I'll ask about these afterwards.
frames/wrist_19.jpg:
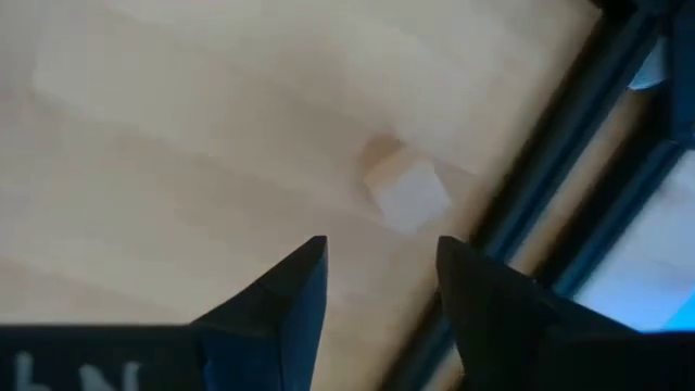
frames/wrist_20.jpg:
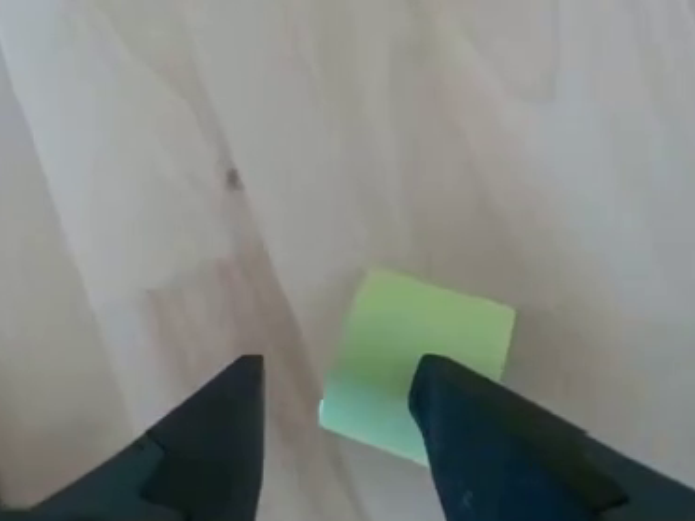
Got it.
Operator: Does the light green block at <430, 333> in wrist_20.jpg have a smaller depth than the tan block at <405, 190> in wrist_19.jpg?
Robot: yes
